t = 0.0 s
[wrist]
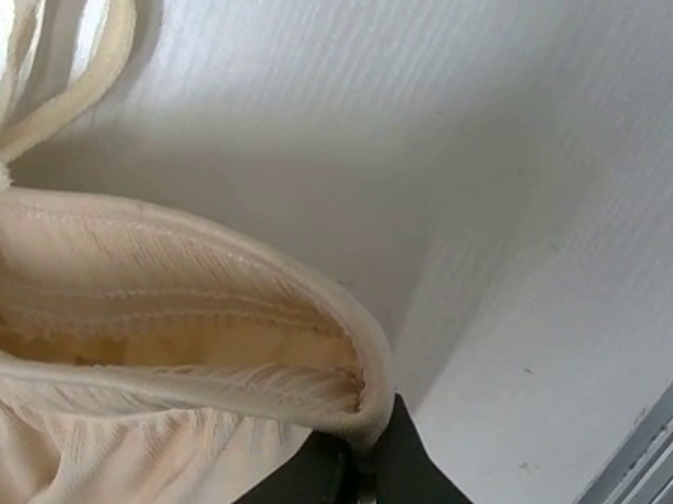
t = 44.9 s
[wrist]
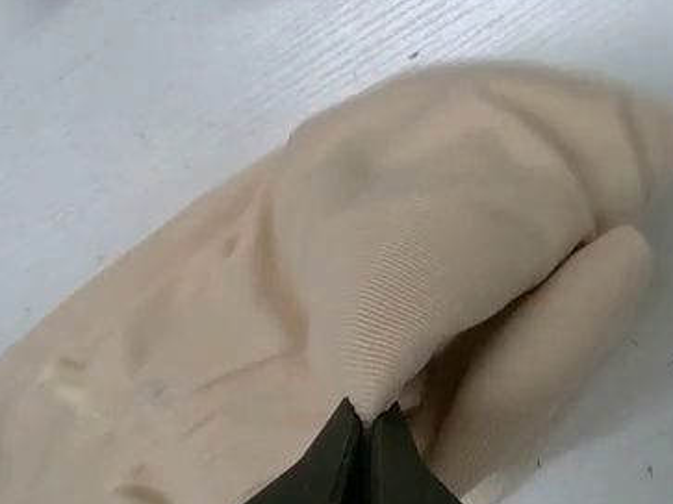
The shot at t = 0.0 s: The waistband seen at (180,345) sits 7 inches from the camera.
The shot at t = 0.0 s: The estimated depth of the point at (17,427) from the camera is 8 inches.
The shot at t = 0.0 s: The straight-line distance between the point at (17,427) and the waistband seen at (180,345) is 2 inches.
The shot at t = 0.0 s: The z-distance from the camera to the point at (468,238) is 8 inches.
